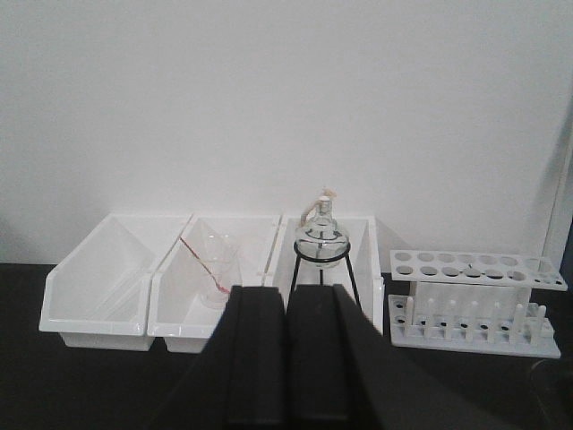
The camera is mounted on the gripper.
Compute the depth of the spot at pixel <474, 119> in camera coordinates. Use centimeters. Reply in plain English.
The depth of the spot at pixel <474, 119> is 65.4 centimeters.
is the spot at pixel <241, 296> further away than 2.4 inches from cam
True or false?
True
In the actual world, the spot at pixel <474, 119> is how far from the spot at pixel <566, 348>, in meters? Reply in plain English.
Straight-line distance, the spot at pixel <474, 119> to the spot at pixel <566, 348>: 0.343 meters.
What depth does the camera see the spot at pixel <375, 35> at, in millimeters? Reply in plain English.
The spot at pixel <375, 35> sits 622 millimeters from the camera.
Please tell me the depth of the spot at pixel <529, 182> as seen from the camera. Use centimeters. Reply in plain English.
Measured from the camera, the spot at pixel <529, 182> is 68.5 centimeters away.
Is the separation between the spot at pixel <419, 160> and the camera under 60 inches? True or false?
True
